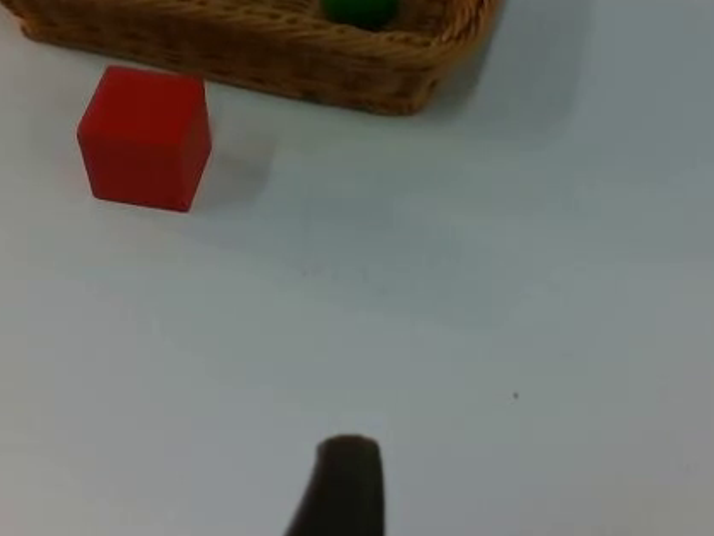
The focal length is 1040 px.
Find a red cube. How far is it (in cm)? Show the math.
Pixel: (144, 130)
Endpoints: (133, 204), (154, 73)
Span in the image = sqrt((154 - 133)^2 + (204 - 73)^2) = 133 px
Physical span ≈ 6.6 cm
Distance from the camera = focal length * physical span / span in the image = 1040 * 6.6 / 133 = 51.6 cm
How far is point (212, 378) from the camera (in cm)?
45.6
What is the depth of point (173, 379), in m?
0.46
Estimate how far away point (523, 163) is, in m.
0.54
